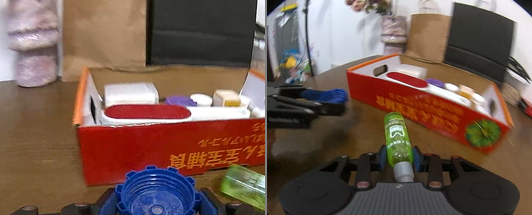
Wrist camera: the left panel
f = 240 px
the red cardboard box near (x=193, y=145) camera depth: 23.4 cm
depth reading for the green bottle near (x=260, y=187): 19.3 cm
sensor-to-blue notched screw cap near (x=157, y=203) distance: 13.9 cm
